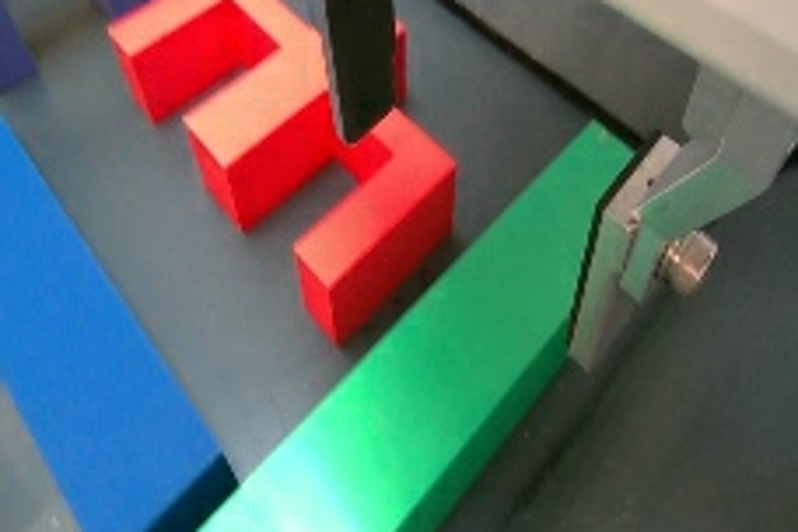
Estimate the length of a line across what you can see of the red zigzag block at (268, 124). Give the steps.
Real size ≈ 16.0 cm
Edges: (149, 5), (411, 268)
Apparent size = √((411 − 149)² + (268 − 5)²) = 371 px
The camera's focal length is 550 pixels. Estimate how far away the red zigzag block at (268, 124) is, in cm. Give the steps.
Distance from the camera = focal length × real size ÷ apparent size = 550 × 16.0 ÷ 371 = 23.7 cm
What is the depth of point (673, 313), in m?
0.213
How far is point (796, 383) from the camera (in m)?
0.157
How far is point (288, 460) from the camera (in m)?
0.158
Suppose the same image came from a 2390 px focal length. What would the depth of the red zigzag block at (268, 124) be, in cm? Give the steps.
Distance from the camera = focal length × real size ÷ apparent size = 2390 × 16.0 ÷ 371 = 103.1 cm
